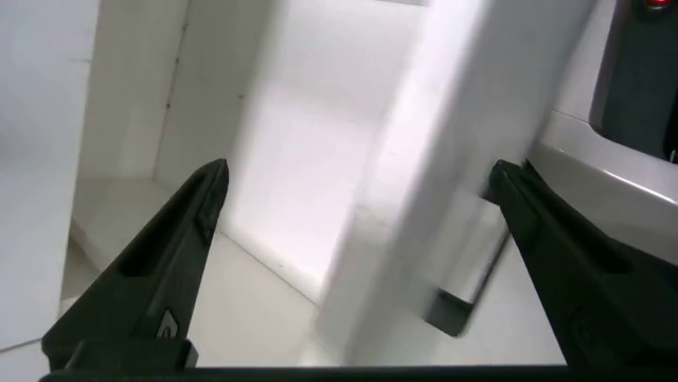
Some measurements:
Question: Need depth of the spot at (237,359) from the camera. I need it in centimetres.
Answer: 28.6

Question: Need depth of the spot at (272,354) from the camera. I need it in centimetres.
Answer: 30.1

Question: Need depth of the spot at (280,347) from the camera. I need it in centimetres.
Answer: 31.2

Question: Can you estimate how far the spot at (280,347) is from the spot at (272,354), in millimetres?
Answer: 12

